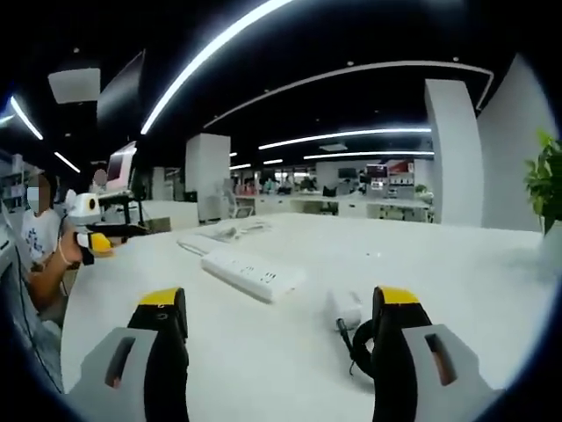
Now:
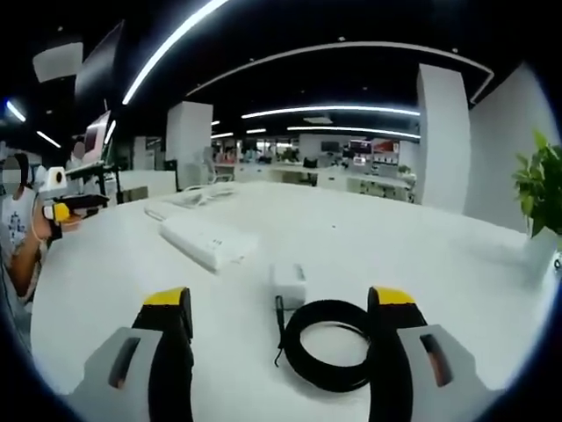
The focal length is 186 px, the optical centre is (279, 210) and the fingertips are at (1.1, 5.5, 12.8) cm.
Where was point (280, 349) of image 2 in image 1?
[353, 360]
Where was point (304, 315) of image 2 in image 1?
[365, 331]
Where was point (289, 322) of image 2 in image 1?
[353, 339]
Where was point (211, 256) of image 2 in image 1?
[265, 289]
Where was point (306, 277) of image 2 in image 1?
[361, 301]
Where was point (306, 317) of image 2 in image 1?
[367, 333]
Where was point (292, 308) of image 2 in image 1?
[353, 327]
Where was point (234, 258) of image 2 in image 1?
[286, 290]
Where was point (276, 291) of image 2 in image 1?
[336, 315]
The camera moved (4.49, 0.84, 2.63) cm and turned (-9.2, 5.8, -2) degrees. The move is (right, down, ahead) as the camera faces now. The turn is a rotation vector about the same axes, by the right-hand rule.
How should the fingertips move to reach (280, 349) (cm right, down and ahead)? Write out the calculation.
In image 1: (353, 360)
Lens distortion: too large to triangulate
Depth by eye ≈ 10.9 cm
Right of the camera ≈ 0.1 cm
Down from the camera ≈ 10.2 cm
From the fingertips = (right, down, depth) − fingertips = (0.1, 10.2, 10.9) − (1.1, 5.5, 12.8) = (-1.0, 4.7, -1.9) cm
Between the fingers? no
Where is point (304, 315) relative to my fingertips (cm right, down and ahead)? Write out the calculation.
In image 1: (365, 331)
Lens distortion: too large to triangulate
Depth by eye ≈ 14.5 cm
Right of the camera ≈ 2.2 cm
Down from the camera ≈ 9.3 cm
From the fingertips = (right, down, depth) − fingertips = (2.2, 9.3, 14.5) − (1.1, 5.5, 12.8) = (1.1, 3.8, 1.7) cm
Between the fingers? no
